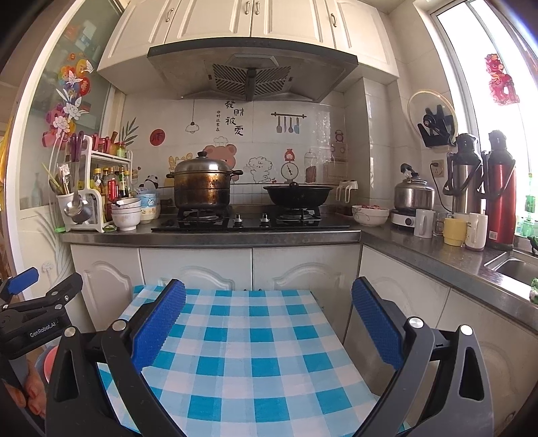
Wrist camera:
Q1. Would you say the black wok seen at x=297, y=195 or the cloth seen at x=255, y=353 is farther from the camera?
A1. The black wok

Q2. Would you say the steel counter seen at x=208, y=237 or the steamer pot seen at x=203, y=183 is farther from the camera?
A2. The steamer pot

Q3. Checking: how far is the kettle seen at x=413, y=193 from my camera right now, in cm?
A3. About 68.6 cm

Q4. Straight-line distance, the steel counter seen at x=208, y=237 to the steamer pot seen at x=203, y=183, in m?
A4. About 0.257 m

